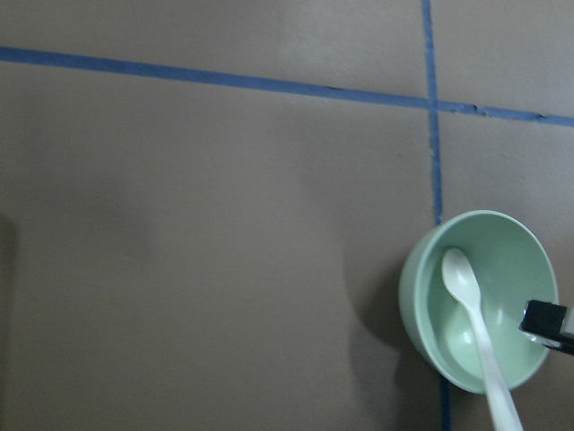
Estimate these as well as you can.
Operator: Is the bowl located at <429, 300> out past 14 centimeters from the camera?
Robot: Yes.
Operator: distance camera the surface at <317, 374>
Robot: Roughly 32.2 centimeters.
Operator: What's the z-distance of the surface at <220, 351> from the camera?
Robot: Roughly 30.2 centimeters.
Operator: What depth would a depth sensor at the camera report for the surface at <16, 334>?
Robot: Roughly 26.7 centimeters.
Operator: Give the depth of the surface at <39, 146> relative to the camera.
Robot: Roughly 28.1 centimeters.
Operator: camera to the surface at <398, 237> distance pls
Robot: Roughly 35.5 centimeters.
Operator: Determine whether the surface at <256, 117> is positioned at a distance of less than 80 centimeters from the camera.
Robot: Yes.
